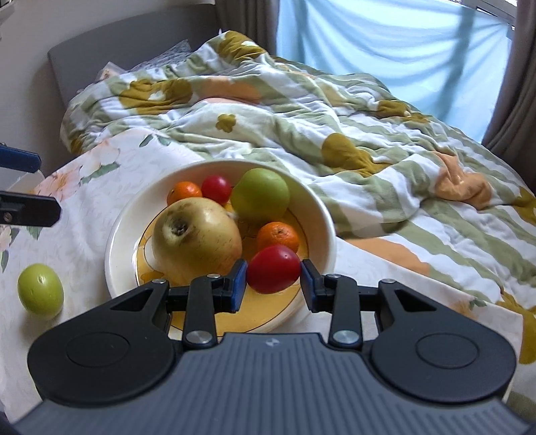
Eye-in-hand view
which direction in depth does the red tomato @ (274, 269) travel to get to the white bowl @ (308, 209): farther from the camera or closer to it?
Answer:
farther
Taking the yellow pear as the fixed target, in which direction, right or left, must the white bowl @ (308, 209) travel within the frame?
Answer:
left
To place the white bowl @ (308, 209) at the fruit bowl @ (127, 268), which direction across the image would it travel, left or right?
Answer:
left
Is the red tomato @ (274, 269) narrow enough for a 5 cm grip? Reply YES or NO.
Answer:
YES
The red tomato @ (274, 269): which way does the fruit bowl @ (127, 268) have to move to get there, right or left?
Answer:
right
